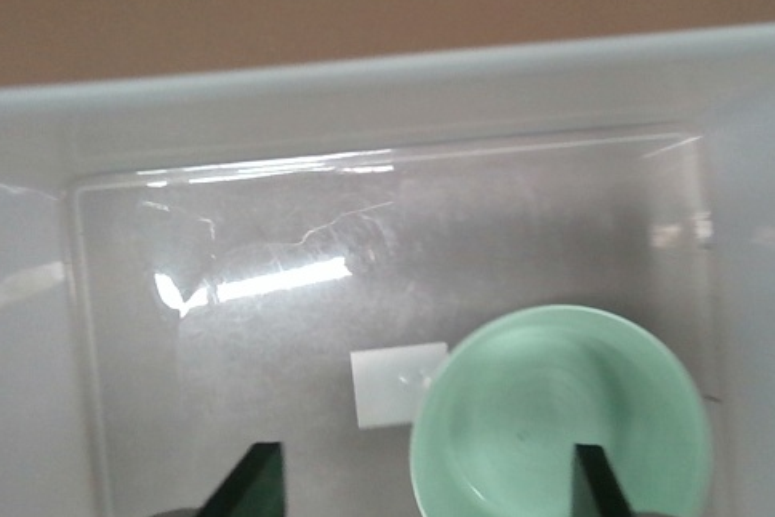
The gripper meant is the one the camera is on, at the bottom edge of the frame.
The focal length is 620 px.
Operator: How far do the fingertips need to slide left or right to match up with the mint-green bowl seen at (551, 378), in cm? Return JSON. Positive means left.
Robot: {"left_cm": -5.1}
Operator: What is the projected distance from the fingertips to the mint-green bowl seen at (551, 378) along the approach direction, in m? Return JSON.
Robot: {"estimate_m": 0.130}
